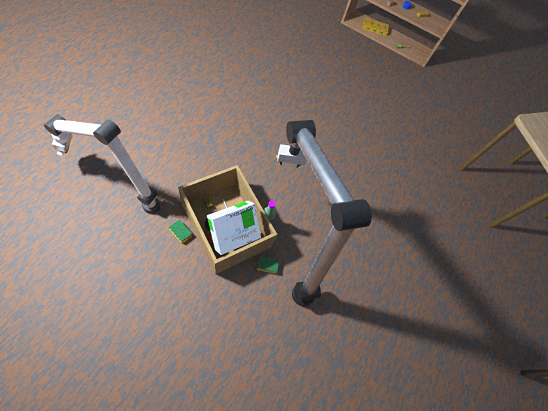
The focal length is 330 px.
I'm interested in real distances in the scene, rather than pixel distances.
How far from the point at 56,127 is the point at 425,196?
6.062 ft

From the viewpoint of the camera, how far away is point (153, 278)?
1483 mm

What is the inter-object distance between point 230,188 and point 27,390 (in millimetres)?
1152

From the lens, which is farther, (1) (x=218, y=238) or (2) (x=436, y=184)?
(2) (x=436, y=184)

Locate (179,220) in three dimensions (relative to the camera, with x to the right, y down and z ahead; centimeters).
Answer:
(-44.9, 7.3, 158.7)

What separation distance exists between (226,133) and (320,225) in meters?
0.745

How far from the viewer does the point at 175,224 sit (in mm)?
1576

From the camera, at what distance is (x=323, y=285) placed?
158.3cm

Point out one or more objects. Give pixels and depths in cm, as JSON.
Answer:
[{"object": "box", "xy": [234, 227], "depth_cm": 138.9}, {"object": "sponge", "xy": [268, 264], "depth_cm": 155.2}]

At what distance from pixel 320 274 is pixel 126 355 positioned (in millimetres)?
844

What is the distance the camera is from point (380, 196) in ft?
6.095

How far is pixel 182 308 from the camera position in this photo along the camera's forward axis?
1445mm

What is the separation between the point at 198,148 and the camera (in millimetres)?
1823

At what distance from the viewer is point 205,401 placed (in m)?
1.305

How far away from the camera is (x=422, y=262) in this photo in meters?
1.714

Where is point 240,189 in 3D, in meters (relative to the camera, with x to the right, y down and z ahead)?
(-0.167, -0.081, 1.677)

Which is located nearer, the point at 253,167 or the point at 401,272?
the point at 401,272

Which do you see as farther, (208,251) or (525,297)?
(525,297)
